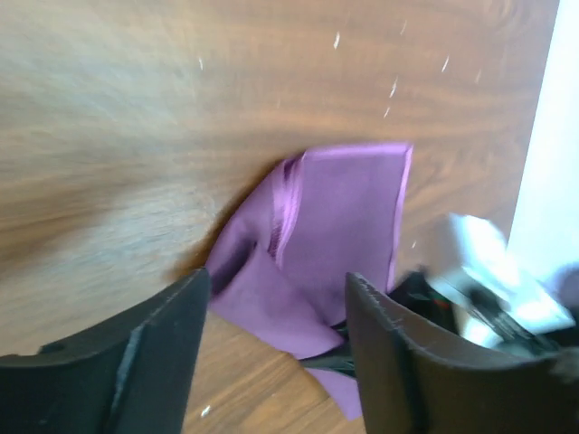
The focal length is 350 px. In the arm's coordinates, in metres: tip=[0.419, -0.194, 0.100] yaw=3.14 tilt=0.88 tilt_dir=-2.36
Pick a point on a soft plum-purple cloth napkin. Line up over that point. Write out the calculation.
Soft plum-purple cloth napkin: pixel (320, 221)
Spot straight below the gripper: (188, 232)
Gap right in the picture ≈ 0.114 m
Gap up in the picture ≈ -0.014 m (measured in the arm's xy plane; from this camera angle, the point appears above the landing spot)
Picture right, in the arm's axes = (cos(yaw), sin(yaw)) = (cos(3.14), sin(3.14)) = (-1.000, 0.002)
Picture up, in the arm's axes = (-sin(yaw), cos(yaw)) = (-0.002, -1.000)
Move = gap right × picture right + gap up × picture up = 0.114 × (-1.000, 0.002) + (-0.014) × (-0.002, -1.000) = (-0.114, 0.014) m
Target = tip + move = (0.419, -0.194) + (-0.114, 0.014) = (0.305, -0.180) m
Length of the move = √((-0.114)² + 0.014²) = 0.115 m
Lined up before moving (within 0.02 m)? 0.115 ≥ 0.02, so no
